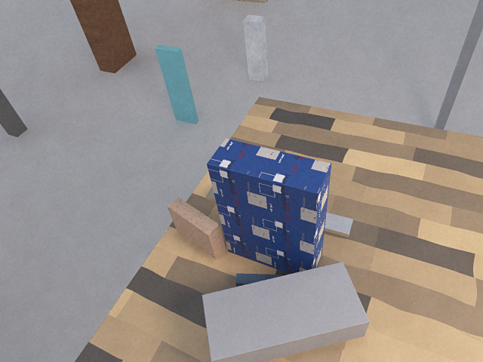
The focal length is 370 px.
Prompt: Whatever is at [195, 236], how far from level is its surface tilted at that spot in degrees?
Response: About 90 deg.

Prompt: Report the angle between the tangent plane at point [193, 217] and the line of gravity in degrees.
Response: About 90 deg.

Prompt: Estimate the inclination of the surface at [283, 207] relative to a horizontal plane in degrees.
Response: About 90 deg.

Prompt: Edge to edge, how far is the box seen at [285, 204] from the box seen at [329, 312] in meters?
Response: About 0.004 metres.

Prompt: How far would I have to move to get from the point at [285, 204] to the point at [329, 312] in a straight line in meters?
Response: About 0.138 metres.

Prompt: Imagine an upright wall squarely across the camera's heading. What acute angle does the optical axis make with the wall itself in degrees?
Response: About 43 deg.

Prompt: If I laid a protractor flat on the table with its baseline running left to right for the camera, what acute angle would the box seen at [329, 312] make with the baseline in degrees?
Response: About 11 deg.

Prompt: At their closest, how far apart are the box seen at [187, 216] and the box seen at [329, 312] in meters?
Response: About 0.072 metres.

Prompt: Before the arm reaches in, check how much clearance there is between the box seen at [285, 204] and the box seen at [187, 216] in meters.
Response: About 0.005 metres.

